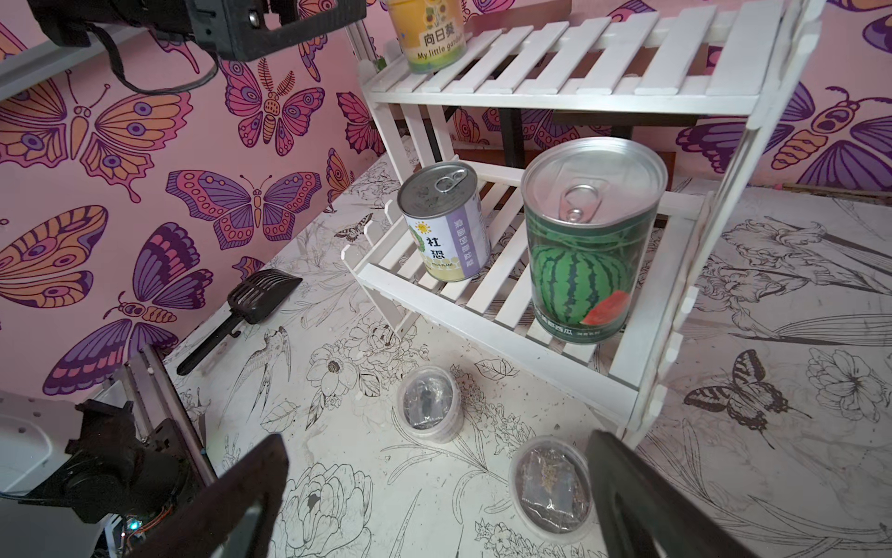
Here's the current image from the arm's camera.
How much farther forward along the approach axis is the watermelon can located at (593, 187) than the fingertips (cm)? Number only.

11.7

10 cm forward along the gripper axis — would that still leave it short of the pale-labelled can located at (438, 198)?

Yes.

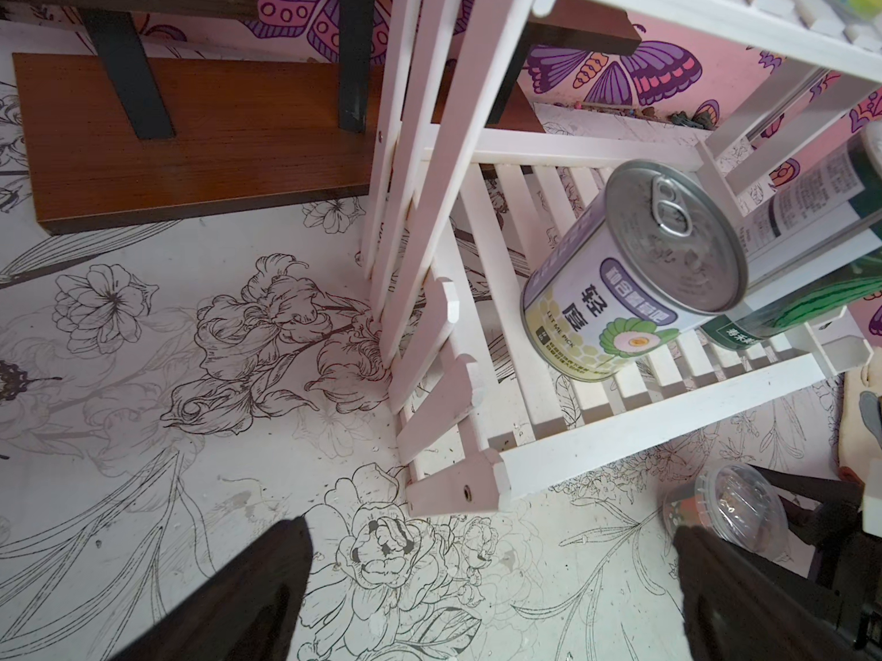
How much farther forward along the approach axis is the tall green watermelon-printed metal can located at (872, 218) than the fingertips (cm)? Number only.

12.0

